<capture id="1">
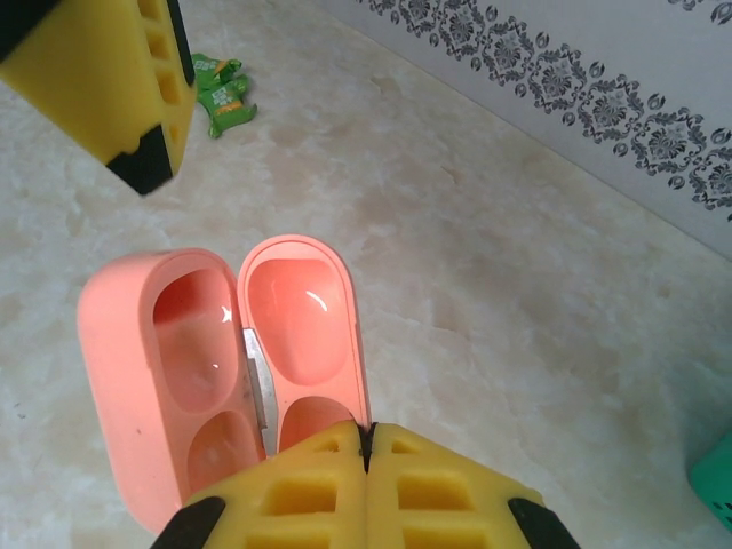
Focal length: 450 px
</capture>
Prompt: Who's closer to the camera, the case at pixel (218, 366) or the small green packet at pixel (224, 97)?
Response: the case

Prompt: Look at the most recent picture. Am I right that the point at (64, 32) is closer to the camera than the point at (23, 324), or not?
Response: yes

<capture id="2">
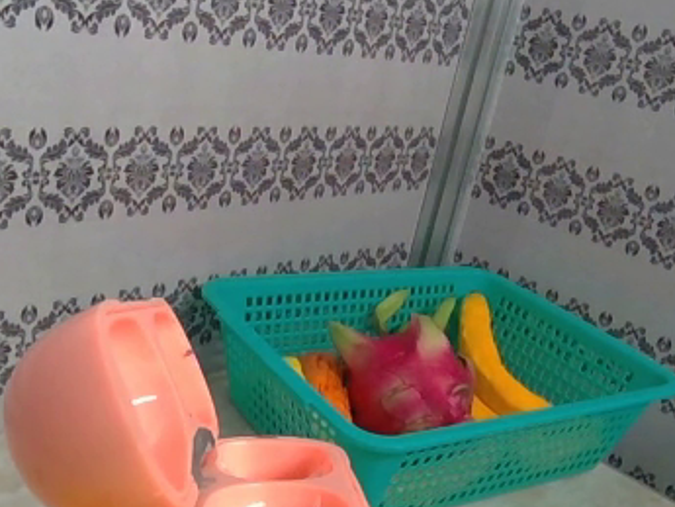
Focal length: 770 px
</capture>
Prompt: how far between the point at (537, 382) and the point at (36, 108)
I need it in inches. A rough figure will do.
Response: approx. 21 in

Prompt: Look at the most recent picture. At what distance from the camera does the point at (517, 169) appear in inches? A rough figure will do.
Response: approx. 33 in

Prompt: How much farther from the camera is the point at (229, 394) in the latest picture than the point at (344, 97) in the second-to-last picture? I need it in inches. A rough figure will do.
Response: 7 in

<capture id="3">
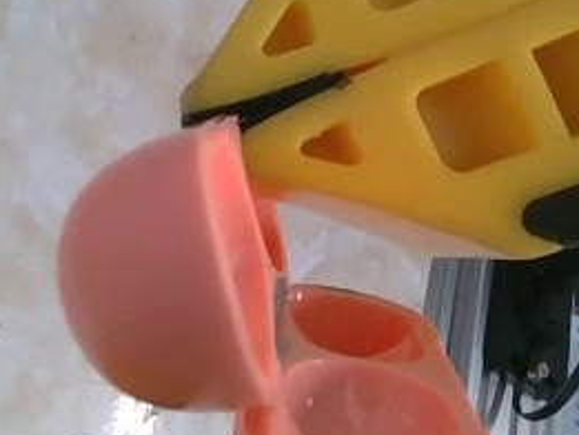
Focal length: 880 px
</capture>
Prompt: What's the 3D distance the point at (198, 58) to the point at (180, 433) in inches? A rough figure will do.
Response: approx. 7 in

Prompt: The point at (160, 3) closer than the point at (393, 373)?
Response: no

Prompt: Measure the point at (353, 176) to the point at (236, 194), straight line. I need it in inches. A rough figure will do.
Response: approx. 1 in

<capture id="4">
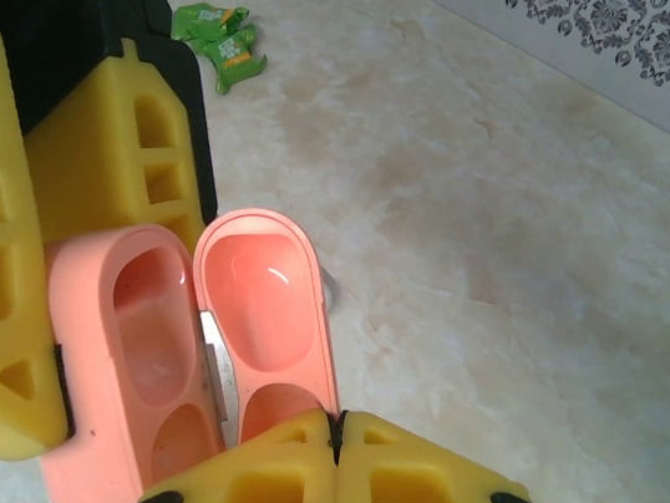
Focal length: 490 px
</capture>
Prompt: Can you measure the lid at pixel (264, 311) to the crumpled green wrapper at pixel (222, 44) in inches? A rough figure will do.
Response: approx. 18 in

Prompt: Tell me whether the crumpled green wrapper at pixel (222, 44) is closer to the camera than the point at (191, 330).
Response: no

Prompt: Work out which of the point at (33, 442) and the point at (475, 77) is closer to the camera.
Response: the point at (33, 442)

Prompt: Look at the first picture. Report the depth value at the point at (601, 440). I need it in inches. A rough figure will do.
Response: approx. 13 in

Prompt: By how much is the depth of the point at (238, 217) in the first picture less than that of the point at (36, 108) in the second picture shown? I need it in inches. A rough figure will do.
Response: 3 in

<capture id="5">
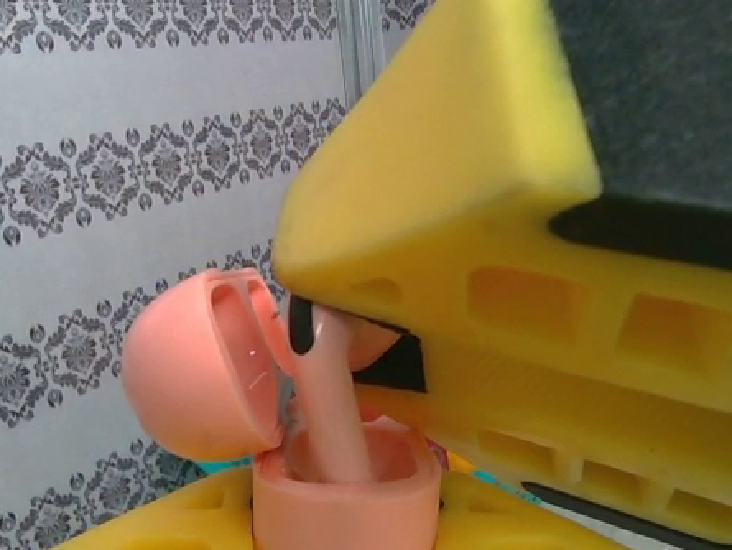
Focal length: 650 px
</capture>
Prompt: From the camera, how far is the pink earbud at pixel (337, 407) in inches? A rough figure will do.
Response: approx. 3 in

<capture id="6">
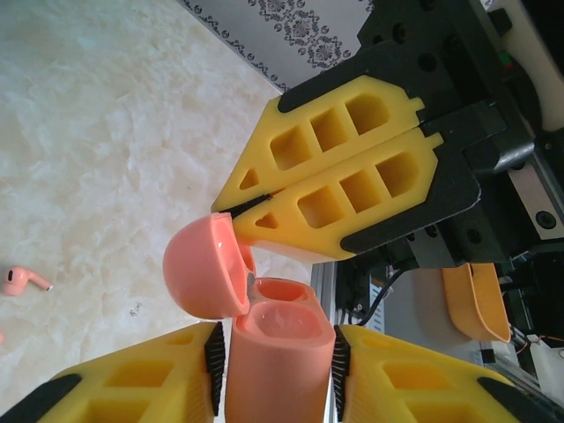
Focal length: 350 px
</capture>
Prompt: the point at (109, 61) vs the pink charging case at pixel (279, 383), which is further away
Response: the point at (109, 61)

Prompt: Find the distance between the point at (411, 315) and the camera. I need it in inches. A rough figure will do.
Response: approx. 25 in

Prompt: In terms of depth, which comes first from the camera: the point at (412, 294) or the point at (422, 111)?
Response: the point at (422, 111)

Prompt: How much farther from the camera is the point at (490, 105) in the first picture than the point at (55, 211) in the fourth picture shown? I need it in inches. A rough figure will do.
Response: 17 in

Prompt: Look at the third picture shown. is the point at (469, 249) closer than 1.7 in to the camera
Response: no

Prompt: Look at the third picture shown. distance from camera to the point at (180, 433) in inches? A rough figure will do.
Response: approx. 14 in

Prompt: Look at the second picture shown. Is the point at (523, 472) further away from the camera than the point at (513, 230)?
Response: no

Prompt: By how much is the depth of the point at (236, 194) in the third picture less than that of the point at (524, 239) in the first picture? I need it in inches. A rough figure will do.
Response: 14 in

